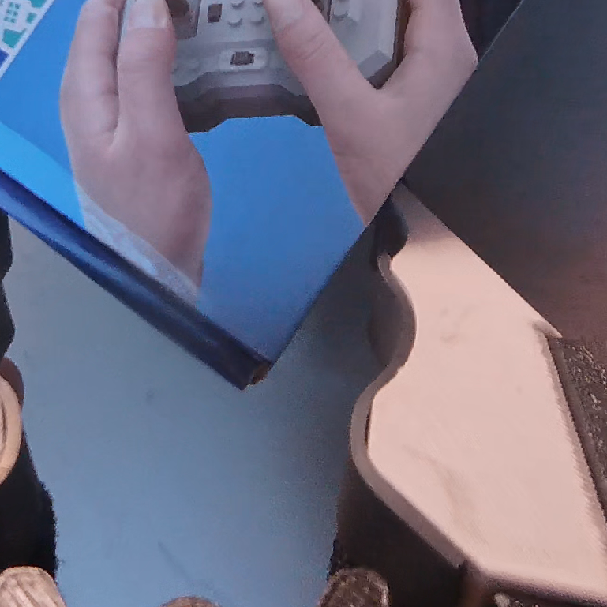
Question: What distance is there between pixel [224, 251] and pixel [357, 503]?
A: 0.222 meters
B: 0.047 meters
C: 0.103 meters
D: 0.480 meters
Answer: B

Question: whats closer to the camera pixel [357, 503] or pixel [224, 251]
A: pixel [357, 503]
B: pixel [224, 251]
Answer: A

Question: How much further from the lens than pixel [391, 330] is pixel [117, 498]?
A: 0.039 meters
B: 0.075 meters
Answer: B

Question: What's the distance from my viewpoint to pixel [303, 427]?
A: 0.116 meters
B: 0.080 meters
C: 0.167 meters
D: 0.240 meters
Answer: C

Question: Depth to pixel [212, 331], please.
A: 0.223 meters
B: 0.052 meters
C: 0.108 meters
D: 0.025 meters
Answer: C

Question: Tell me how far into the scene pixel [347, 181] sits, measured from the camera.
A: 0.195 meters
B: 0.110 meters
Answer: B

